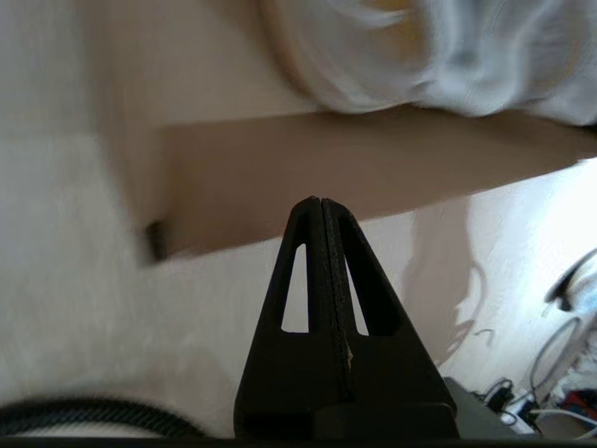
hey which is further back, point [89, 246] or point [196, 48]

Point [89, 246].

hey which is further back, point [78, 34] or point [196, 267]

Point [196, 267].

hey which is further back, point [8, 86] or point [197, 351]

Point [197, 351].

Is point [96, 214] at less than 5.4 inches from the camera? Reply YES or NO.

NO.

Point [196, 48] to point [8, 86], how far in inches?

Approximately 3.9 inches.

